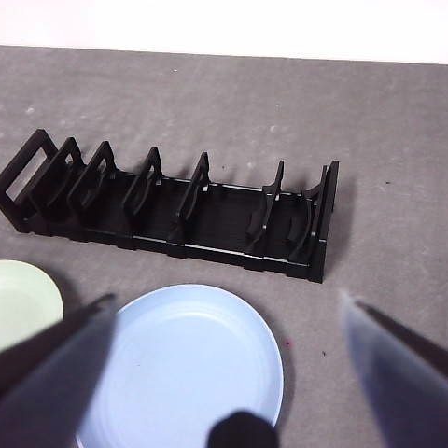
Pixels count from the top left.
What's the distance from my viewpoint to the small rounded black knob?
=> about 38.7 centimetres
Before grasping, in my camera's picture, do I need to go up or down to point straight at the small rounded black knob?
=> down
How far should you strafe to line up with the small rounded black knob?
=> right: 0.7 centimetres
